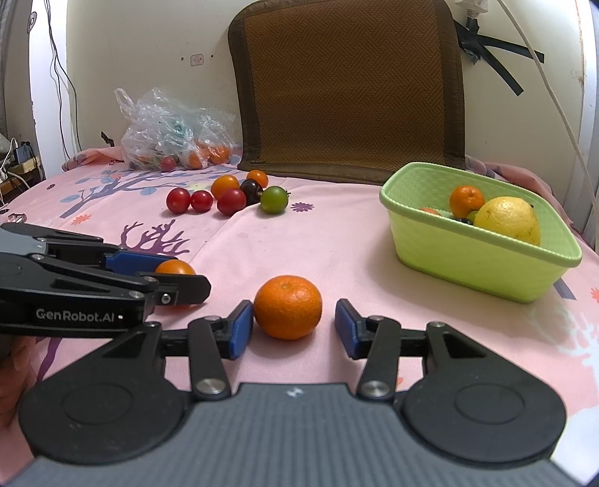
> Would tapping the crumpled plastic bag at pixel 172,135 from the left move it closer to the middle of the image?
Yes.
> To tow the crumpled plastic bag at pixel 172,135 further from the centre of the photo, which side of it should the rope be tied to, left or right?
Left.
